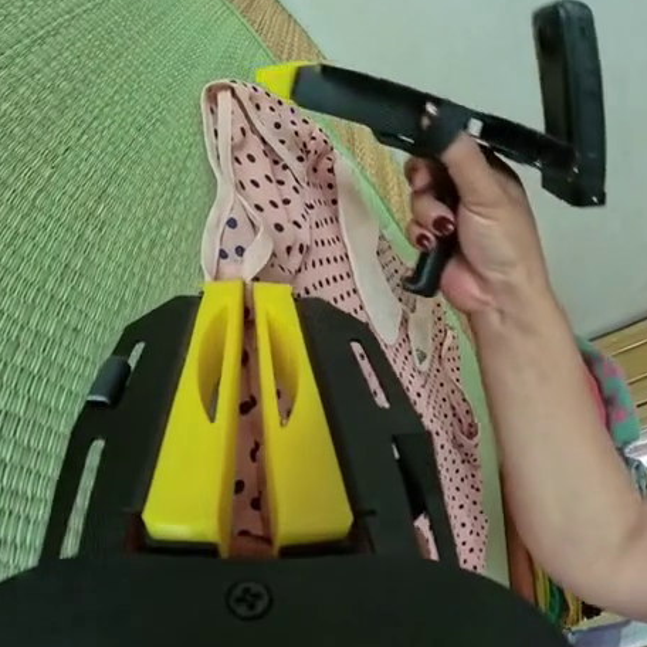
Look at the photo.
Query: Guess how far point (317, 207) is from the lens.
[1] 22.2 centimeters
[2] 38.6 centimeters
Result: [2] 38.6 centimeters
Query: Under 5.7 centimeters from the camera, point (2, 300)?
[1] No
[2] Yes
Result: [1] No
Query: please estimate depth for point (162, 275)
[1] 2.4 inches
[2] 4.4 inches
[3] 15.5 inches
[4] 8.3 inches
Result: [4] 8.3 inches
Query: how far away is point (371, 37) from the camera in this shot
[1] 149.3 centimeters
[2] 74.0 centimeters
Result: [2] 74.0 centimeters
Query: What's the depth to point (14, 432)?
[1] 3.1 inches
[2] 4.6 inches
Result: [2] 4.6 inches
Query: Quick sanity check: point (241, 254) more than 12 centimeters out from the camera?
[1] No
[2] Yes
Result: [2] Yes
